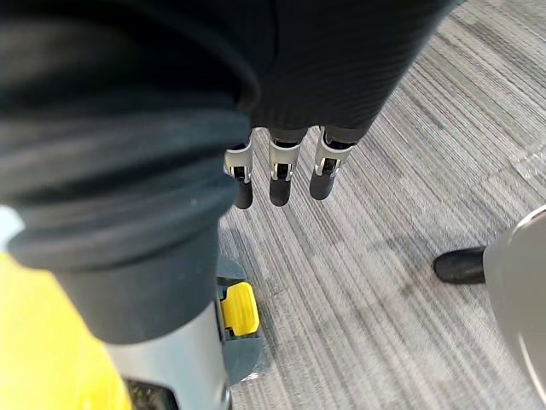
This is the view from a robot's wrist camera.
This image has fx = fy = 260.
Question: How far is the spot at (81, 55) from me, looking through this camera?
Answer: 0.038 metres

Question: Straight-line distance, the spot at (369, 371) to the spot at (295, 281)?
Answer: 0.228 metres

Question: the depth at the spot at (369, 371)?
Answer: 0.509 metres

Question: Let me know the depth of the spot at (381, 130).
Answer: 0.640 metres

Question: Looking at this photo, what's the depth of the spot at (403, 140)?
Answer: 0.613 metres

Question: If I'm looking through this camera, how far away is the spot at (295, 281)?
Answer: 0.616 metres

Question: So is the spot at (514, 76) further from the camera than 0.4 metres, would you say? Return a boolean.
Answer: True

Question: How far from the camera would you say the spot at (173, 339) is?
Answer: 0.061 metres

